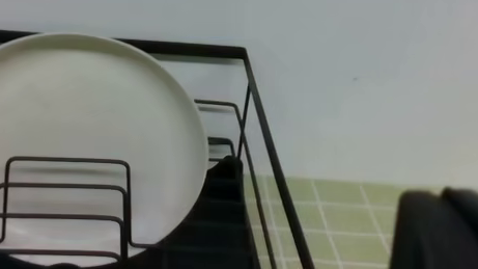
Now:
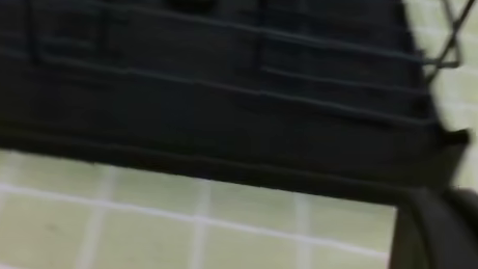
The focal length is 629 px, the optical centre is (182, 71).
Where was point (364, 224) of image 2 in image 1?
out of view
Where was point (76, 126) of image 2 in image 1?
out of view
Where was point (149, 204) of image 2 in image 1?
out of view
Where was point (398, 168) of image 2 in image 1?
out of view
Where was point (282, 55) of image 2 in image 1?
out of view
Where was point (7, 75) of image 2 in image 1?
out of view
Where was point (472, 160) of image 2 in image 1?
out of view
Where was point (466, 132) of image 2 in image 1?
out of view
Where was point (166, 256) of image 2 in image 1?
out of view
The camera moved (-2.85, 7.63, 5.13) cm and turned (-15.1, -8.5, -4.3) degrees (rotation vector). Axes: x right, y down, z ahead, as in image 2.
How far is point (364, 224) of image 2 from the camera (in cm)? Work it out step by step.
In image 1: out of view, so can't triangulate
Depth by eye ≈ 32.1 cm
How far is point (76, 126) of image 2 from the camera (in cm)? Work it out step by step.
In image 1: out of view, so can't triangulate
Depth by eye ≈ 34.0 cm
